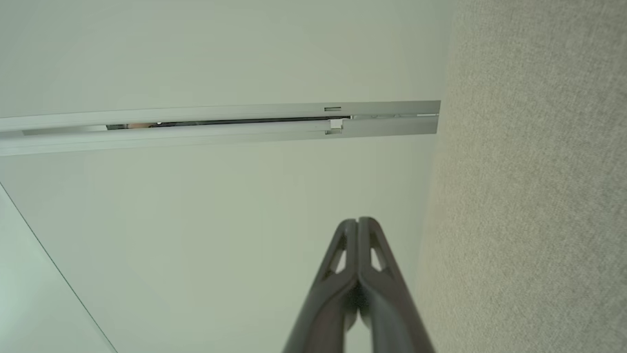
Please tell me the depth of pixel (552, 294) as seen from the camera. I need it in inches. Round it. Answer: 7 in.
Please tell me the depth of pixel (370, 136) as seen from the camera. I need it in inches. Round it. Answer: 29 in.
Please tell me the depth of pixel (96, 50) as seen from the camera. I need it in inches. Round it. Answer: 26 in.
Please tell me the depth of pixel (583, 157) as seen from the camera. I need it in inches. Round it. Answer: 6 in.
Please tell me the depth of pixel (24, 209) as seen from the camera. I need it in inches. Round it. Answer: 31 in.
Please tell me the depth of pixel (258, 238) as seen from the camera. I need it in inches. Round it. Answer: 33 in.
